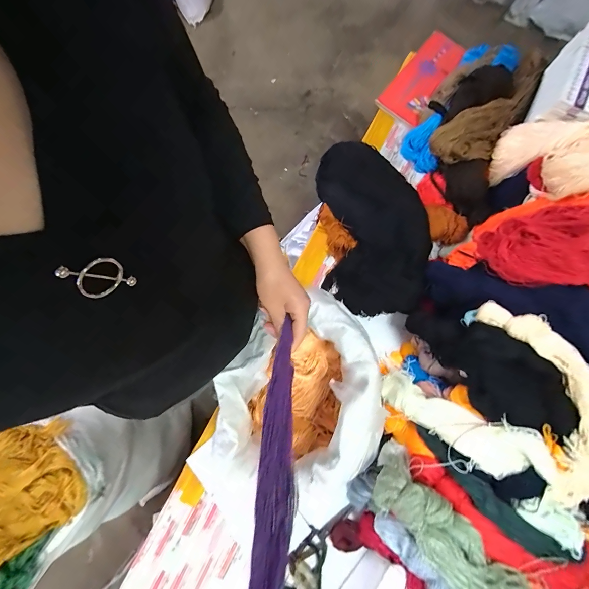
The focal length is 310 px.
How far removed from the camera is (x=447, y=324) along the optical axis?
66.0 cm

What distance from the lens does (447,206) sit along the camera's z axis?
2.772 ft

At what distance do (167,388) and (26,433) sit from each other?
0.480 m

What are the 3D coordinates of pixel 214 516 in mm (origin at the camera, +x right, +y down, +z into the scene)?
(-185, 516, 720)

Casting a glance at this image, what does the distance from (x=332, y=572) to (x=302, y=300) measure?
69.0cm

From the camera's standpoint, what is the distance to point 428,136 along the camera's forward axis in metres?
0.865

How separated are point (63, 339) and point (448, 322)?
665 millimetres

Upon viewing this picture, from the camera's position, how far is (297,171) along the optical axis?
5.394 feet

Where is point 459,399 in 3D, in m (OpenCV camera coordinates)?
(0.330, 0.211, 0.620)

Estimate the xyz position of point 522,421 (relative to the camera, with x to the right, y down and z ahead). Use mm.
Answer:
(398, 221, 541)

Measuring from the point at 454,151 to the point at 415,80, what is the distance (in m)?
0.366

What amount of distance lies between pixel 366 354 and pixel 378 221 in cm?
43.4

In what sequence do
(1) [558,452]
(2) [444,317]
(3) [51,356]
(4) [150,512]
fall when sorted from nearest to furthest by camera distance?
(3) [51,356]
(1) [558,452]
(2) [444,317]
(4) [150,512]

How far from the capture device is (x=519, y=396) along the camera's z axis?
551 mm

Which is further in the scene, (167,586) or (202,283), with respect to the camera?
(167,586)

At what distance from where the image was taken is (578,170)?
62.0cm

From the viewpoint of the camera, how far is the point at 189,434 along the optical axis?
4.369 ft

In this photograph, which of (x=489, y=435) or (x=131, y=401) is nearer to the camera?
(x=131, y=401)

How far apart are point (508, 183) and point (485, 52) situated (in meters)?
0.521

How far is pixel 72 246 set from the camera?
13.56 inches

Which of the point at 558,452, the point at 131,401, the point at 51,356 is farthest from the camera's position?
the point at 558,452

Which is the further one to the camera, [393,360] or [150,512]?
[150,512]

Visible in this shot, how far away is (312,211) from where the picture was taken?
1403mm
